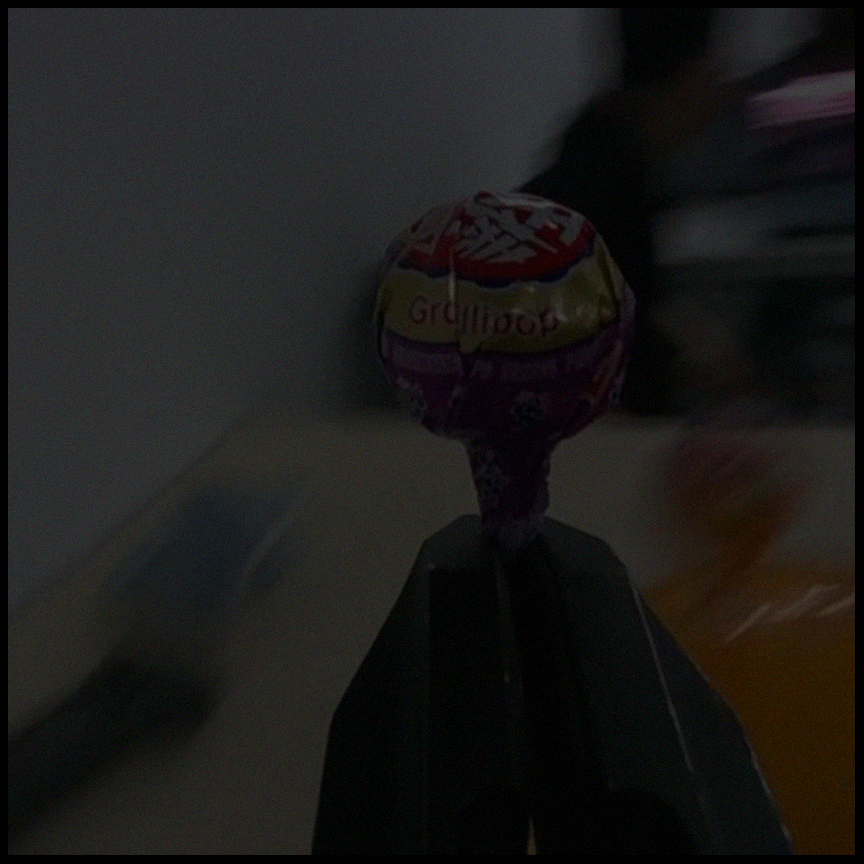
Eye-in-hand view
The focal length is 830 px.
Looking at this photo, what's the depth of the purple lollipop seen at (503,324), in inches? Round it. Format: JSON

{"value_in": 3}

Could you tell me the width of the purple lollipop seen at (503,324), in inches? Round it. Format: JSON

{"value_in": 1}

